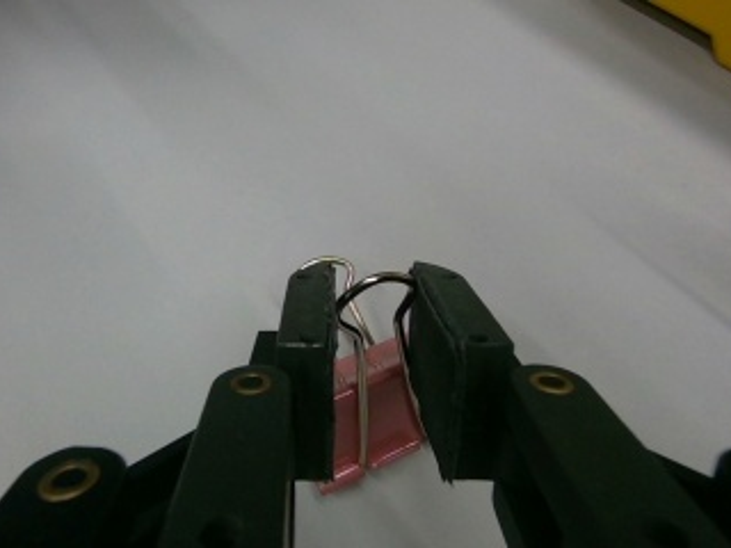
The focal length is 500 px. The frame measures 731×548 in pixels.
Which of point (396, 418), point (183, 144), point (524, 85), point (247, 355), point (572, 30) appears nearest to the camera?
point (396, 418)

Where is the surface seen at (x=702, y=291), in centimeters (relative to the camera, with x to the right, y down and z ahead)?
(10.3, 0.5, 16.0)

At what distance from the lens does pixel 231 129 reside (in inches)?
7.13

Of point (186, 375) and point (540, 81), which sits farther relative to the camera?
point (540, 81)

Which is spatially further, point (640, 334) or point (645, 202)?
point (645, 202)

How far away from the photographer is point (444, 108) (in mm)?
195

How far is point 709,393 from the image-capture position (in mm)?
143

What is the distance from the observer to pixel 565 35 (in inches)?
8.85

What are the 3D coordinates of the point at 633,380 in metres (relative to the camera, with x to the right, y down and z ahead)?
(0.074, 0.030, 0.143)

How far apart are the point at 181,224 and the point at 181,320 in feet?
0.11

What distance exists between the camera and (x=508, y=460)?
0.07m

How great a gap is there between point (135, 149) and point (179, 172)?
0.02 meters

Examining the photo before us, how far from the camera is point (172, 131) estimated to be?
7.02 inches

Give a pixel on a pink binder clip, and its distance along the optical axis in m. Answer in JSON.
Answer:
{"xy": [391, 405], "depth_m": 0.105}

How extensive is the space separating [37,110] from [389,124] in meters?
0.13

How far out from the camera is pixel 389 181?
174 mm

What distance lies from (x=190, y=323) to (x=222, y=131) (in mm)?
78

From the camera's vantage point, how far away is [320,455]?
0.07 m
